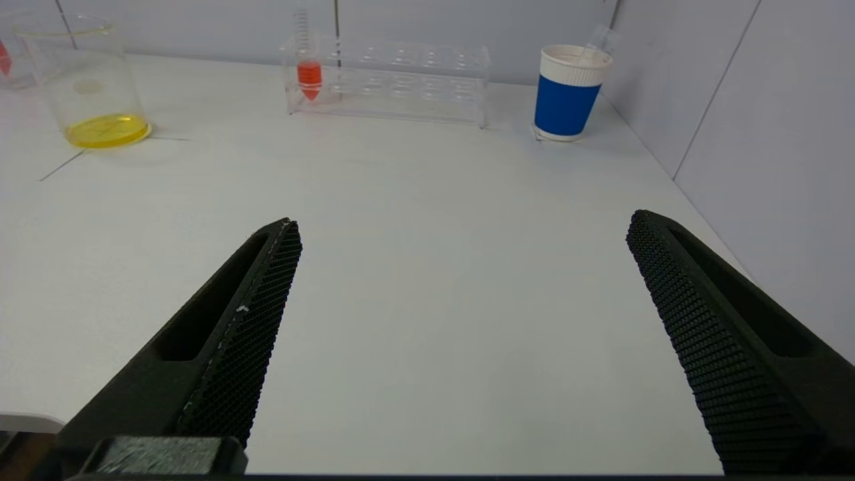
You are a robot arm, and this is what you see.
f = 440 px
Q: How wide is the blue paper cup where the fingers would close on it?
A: approximately 2.5 inches
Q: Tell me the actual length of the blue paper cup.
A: approximately 4.3 inches
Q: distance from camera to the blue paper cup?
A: approximately 17.9 inches
